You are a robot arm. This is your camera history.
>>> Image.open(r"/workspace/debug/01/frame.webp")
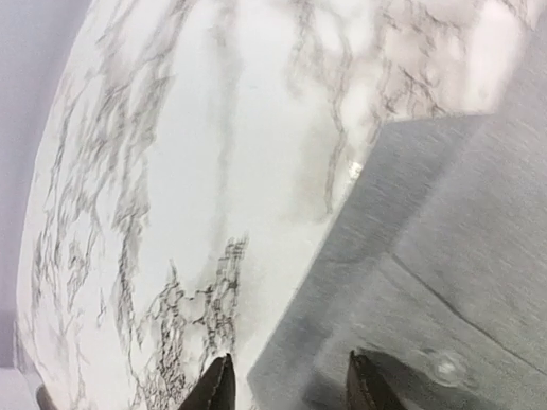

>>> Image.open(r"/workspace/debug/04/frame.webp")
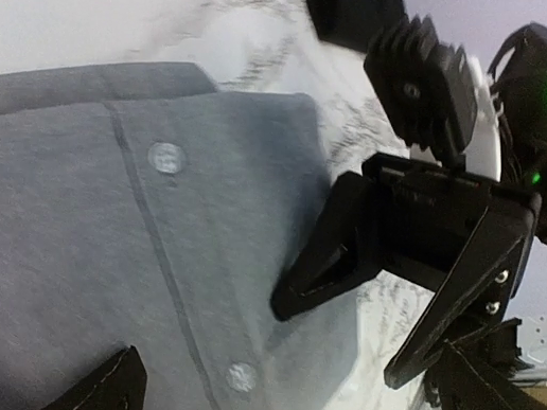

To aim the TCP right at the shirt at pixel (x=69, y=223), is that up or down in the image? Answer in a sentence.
It's up.
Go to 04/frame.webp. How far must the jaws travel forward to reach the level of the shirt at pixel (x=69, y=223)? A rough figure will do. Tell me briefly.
1 inch in the pointing direction.
